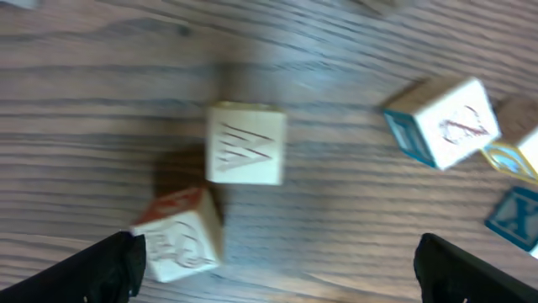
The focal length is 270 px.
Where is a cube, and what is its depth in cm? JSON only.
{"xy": [440, 117], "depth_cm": 11.4}
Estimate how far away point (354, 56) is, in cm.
13.4
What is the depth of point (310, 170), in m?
0.148
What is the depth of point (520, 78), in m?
0.145
